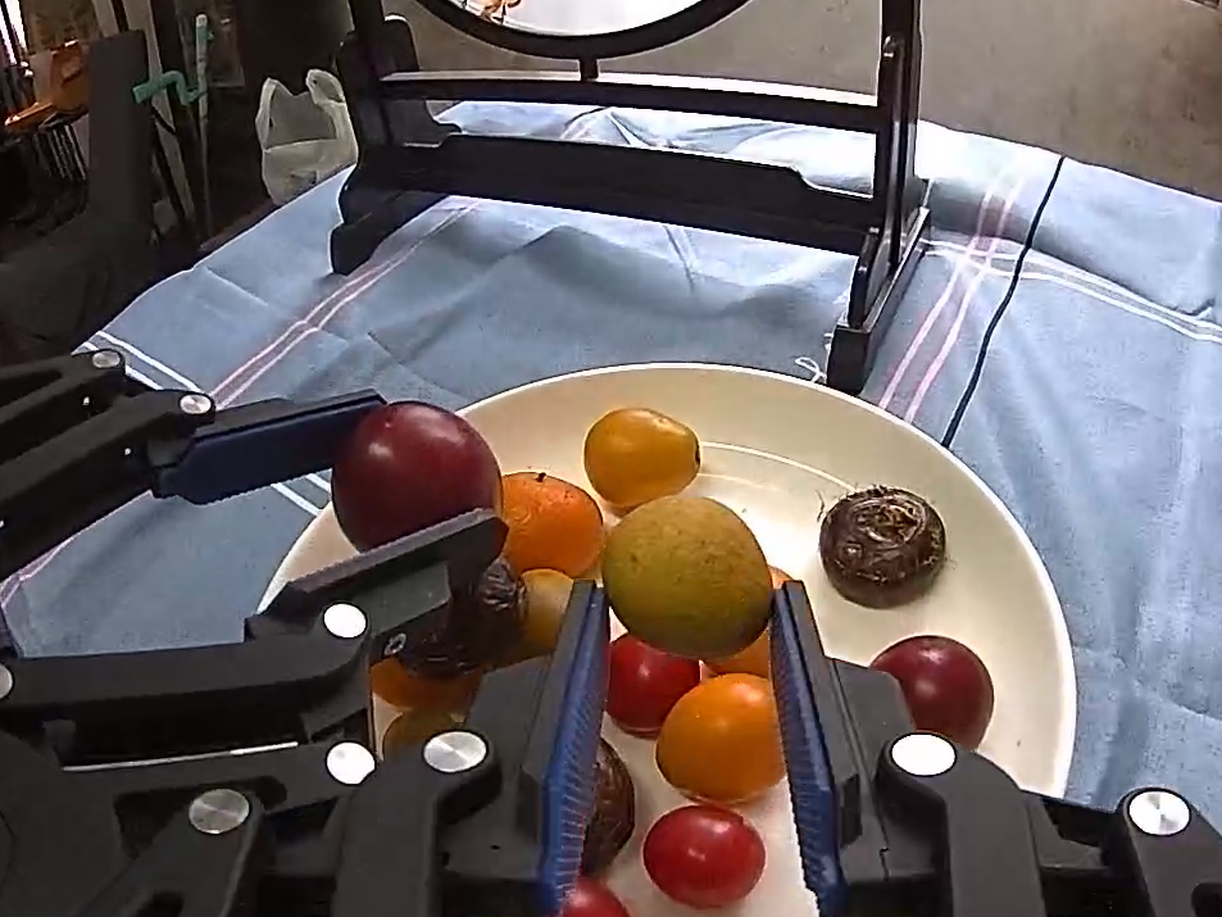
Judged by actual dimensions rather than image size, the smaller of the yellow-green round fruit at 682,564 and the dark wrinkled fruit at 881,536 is the yellow-green round fruit.
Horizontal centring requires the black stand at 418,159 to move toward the right.
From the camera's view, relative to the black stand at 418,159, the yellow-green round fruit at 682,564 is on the right.
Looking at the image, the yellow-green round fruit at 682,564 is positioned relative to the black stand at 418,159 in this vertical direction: down.
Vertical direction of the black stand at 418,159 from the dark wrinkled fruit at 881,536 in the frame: up
